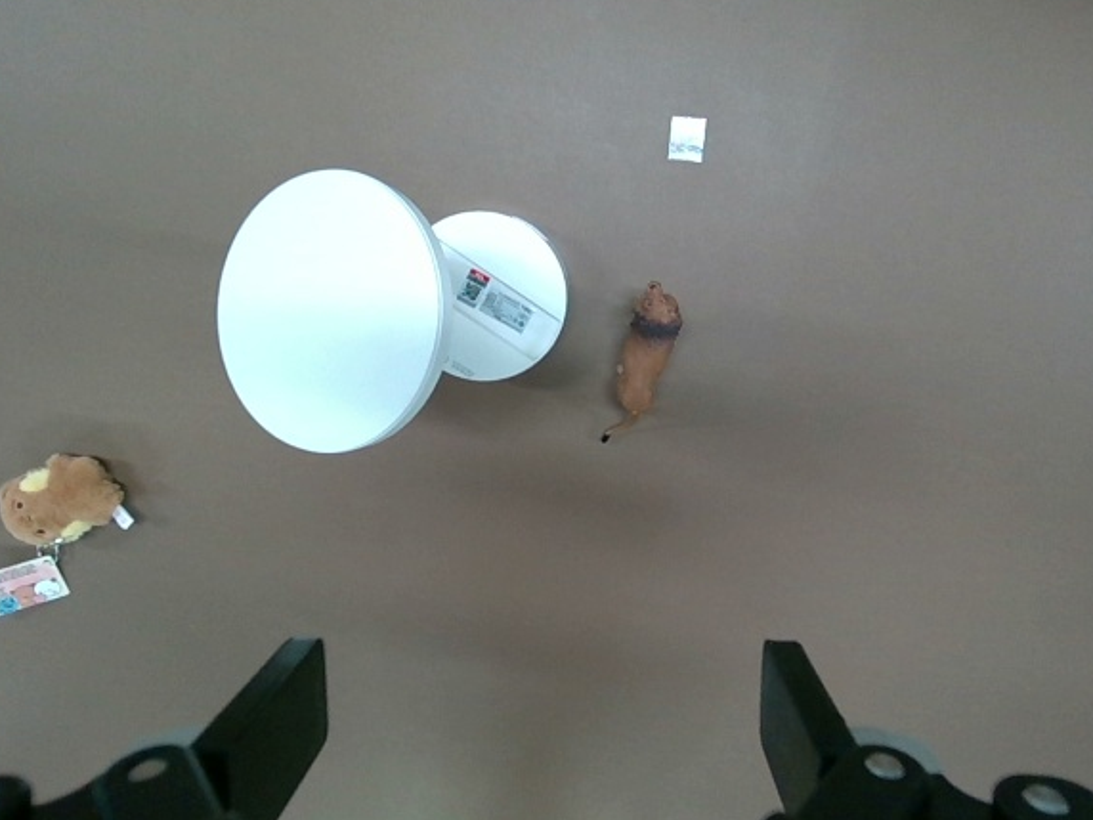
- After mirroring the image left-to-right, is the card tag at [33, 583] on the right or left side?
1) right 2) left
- 1
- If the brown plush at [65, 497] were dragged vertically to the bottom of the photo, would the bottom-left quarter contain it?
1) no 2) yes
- 2
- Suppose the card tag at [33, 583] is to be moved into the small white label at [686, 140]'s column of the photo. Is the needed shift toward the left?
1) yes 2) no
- 2
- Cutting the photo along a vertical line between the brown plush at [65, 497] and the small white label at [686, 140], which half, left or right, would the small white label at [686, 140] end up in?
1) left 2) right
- 2
